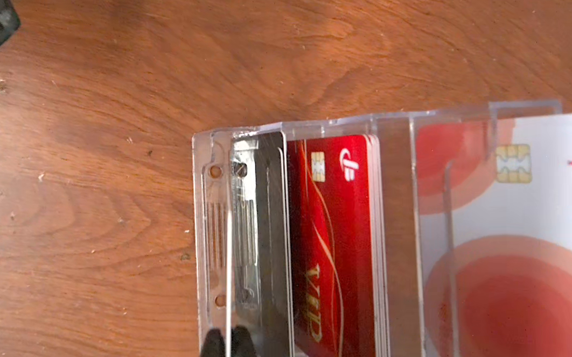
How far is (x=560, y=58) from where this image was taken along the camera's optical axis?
25.7 cm

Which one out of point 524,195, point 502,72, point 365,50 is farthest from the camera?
point 502,72

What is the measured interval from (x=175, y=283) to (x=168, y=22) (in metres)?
0.125

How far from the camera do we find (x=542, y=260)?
130 mm

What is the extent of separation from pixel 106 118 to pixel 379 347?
146 millimetres

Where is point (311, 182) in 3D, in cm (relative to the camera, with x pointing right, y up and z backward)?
(0.9, -0.1, -15.2)

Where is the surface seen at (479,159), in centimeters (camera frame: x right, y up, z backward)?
(6.3, 0.7, -13.4)

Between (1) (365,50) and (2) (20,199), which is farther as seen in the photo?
(1) (365,50)

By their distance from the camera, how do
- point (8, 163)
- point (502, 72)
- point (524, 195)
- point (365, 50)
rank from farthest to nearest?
point (502, 72)
point (365, 50)
point (8, 163)
point (524, 195)

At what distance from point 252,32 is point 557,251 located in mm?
150

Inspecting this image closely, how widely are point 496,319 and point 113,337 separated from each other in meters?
0.160

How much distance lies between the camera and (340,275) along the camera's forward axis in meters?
0.142

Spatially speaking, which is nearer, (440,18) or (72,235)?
(72,235)

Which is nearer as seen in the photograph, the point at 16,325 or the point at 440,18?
the point at 16,325

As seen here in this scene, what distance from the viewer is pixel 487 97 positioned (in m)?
0.240

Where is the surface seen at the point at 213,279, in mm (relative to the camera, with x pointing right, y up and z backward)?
(-39, -48, -188)

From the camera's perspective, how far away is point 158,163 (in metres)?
0.176

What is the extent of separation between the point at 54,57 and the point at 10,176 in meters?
0.057

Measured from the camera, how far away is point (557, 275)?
0.129 m

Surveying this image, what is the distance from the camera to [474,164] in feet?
0.441

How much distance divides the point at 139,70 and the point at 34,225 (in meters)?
0.086

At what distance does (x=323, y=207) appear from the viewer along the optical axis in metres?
0.147

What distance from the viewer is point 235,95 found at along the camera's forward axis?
188 mm
